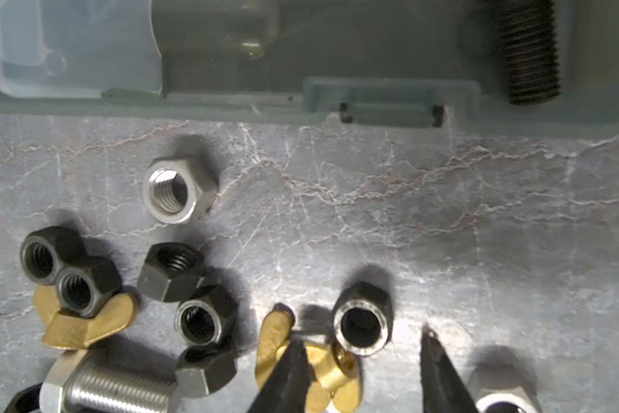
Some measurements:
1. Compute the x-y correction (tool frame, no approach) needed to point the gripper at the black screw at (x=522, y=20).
Right: 43 mm / up: 77 mm
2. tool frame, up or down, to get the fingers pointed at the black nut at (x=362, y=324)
Down
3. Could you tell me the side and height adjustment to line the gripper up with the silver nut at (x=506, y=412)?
Right: 52 mm / down: 47 mm
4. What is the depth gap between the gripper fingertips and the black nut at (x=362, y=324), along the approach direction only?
Roughly 36 mm
